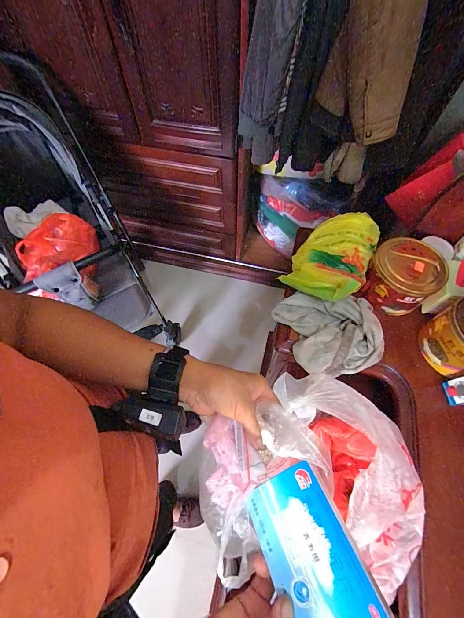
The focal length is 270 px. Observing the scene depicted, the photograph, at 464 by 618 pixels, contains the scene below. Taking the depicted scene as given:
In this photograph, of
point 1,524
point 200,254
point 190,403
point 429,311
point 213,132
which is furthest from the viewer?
point 200,254

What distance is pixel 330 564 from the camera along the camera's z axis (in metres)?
0.230

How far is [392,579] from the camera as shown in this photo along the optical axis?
384mm

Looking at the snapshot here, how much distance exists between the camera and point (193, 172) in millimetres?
1114

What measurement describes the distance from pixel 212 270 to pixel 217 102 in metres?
0.788

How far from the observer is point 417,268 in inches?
21.66

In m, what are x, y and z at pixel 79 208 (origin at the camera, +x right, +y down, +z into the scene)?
(-0.648, -0.427, 1.165)

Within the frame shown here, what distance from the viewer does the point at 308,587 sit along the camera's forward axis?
231 mm

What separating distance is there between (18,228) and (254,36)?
103.9cm

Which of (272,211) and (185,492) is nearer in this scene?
(185,492)

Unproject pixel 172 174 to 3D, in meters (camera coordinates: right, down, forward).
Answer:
(-0.245, -0.557, 1.136)

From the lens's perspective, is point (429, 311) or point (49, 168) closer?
point (429, 311)

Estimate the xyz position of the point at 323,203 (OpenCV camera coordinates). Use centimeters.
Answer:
(39.6, -45.7, 118.5)

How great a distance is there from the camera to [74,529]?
18.4 cm

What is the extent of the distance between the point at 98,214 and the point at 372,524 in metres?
1.119

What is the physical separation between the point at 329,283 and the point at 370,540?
1.344 feet

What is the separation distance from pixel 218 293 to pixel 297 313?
969 millimetres

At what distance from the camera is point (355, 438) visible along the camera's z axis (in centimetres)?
46.6

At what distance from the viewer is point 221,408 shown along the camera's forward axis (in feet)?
1.013

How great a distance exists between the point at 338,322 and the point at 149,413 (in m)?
0.425

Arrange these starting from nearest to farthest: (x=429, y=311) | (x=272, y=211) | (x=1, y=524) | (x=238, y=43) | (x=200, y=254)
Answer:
(x=1, y=524) → (x=429, y=311) → (x=238, y=43) → (x=272, y=211) → (x=200, y=254)

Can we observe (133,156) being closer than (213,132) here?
No

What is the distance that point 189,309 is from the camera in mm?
1516
